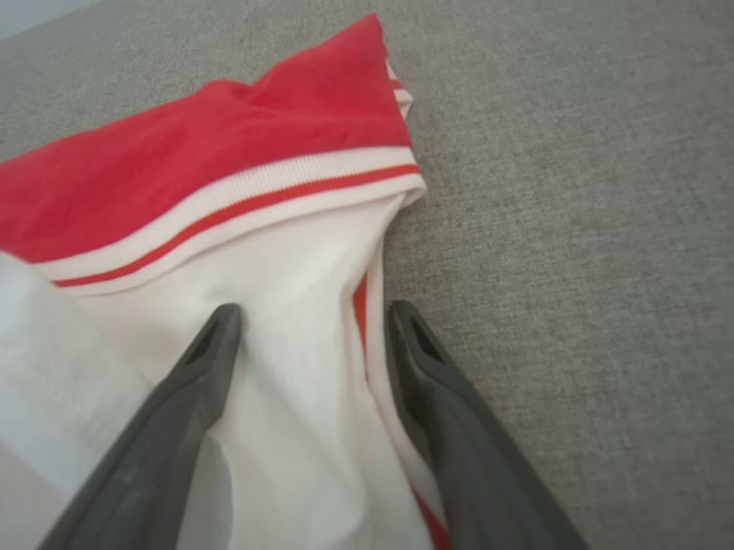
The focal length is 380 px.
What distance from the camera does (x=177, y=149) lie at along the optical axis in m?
0.120

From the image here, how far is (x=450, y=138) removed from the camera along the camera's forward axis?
119 millimetres

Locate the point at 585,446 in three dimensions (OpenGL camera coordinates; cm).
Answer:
(4.6, -3.6, -8.0)

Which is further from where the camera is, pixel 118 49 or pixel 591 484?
pixel 118 49

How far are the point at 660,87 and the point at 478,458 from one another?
0.124 metres

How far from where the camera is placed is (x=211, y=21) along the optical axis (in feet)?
0.562

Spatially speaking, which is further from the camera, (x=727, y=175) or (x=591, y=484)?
(x=727, y=175)

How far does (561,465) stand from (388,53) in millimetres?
140

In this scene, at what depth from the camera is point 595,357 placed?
88 millimetres

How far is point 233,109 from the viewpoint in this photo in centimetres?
11.7

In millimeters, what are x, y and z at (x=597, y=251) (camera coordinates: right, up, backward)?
(57, 6, -99)

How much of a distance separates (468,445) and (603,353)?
42 mm

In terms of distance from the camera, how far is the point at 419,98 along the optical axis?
12.8cm

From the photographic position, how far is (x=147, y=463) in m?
0.058

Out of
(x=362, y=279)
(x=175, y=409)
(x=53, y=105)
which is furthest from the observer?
(x=53, y=105)

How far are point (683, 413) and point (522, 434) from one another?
0.109 feet

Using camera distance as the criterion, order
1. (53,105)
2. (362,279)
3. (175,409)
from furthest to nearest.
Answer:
1. (53,105)
2. (362,279)
3. (175,409)

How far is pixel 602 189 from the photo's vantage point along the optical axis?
0.106 meters

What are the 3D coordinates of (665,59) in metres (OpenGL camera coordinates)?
(0.092, 0.067, -0.126)

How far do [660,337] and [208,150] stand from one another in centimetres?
12.6

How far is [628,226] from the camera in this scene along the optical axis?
0.101 meters

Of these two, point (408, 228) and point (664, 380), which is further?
point (408, 228)

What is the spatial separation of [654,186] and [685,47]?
59 millimetres
